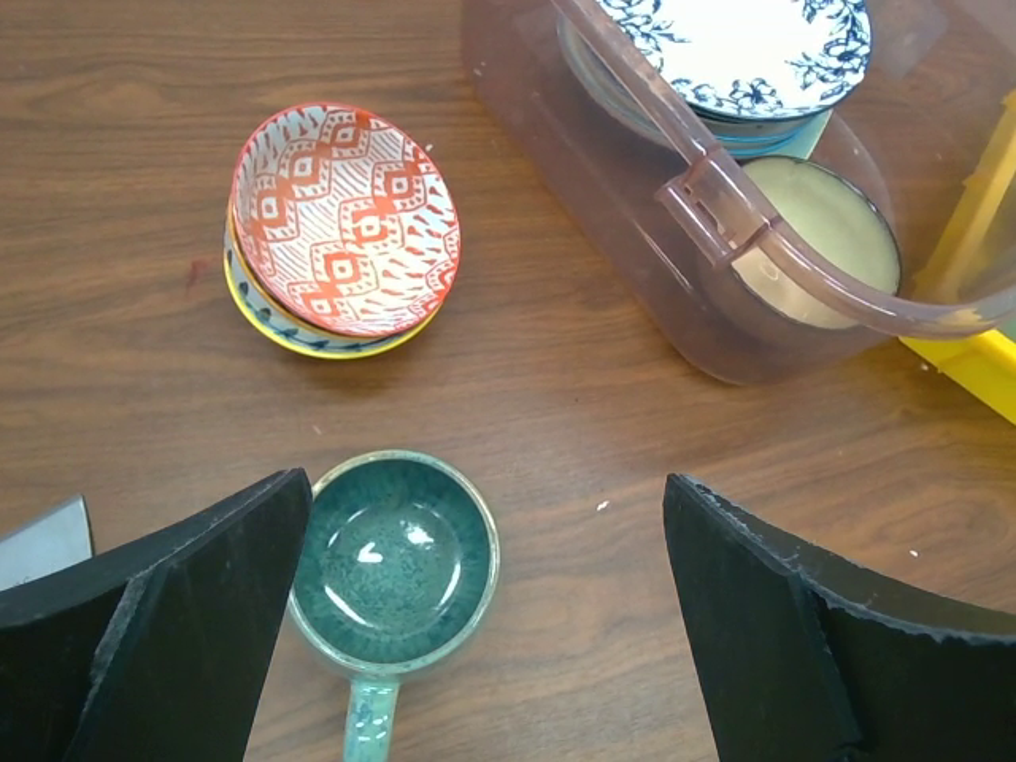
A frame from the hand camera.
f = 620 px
Determine the 3D coordinates of the teal mug in the camera frame, defined as x right, y down, z forward, and express them in meters. -0.065, 0.089, 0.330
